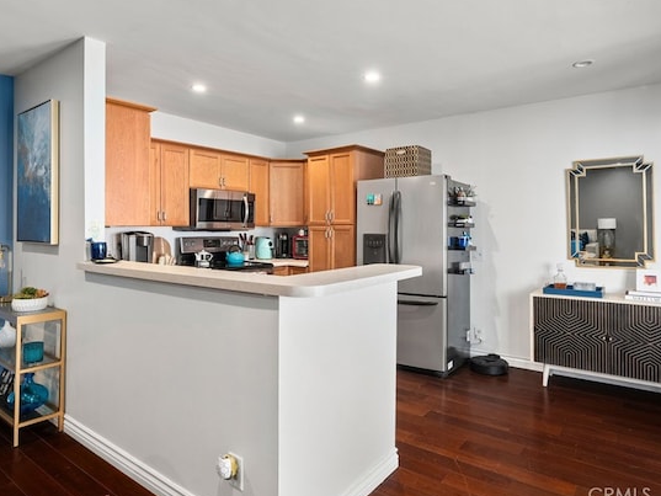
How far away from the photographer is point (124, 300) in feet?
7.72

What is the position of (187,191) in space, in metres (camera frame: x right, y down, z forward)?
(-1.47, -0.59, 4.48)

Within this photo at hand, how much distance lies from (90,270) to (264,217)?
2.83m

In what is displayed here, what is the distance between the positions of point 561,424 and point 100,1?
375cm

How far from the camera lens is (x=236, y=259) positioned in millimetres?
4838

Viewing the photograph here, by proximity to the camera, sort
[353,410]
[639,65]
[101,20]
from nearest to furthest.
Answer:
[353,410]
[101,20]
[639,65]

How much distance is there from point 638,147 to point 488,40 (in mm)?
1869

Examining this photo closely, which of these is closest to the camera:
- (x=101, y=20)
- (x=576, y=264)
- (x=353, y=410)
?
(x=353, y=410)

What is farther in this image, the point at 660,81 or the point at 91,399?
the point at 660,81

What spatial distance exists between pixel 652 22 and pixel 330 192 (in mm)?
3061

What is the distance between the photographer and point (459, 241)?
3.99 metres

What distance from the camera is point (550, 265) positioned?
3.93 m

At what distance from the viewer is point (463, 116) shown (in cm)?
438

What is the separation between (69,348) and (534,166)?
4.03 metres

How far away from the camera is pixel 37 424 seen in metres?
2.94

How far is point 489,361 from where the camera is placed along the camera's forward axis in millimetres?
4042

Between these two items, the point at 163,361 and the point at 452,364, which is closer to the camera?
the point at 163,361

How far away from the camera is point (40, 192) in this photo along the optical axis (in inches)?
117

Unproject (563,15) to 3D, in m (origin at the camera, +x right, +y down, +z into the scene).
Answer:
(1.27, -1.27, 2.32)

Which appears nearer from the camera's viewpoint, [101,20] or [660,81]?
[101,20]

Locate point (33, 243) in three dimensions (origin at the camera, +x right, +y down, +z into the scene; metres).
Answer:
(-2.12, -0.04, 3.14)

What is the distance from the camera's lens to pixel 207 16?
7.75ft

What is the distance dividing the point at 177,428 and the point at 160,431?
149 mm
